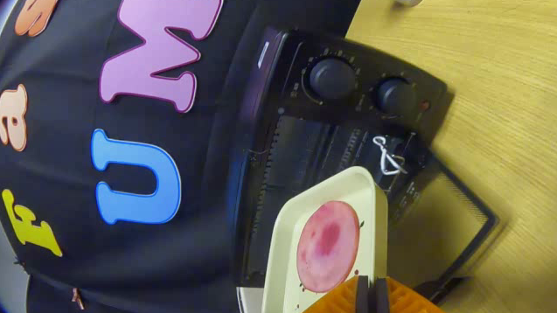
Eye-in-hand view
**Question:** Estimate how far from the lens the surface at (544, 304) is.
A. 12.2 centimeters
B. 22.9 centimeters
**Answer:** A

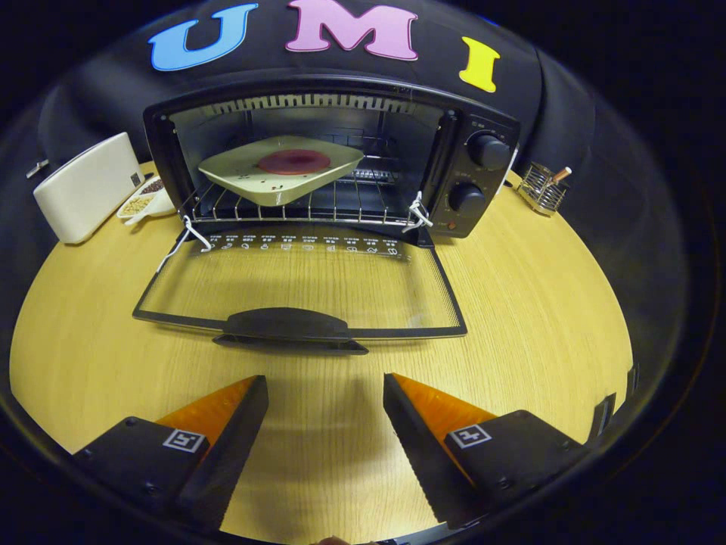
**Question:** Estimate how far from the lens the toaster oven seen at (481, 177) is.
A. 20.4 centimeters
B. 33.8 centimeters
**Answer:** A

